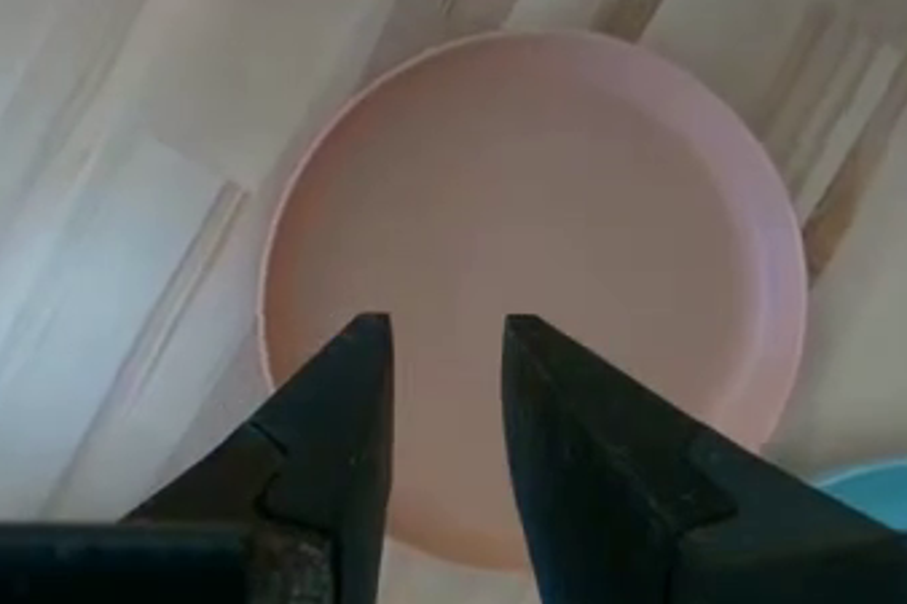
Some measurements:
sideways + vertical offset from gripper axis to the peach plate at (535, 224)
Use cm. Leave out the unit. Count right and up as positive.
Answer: (4.5, -5.7)
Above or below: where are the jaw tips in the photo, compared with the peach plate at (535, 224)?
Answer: below
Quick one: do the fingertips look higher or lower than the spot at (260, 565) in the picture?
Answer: higher
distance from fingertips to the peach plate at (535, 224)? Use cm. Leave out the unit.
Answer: 20.7
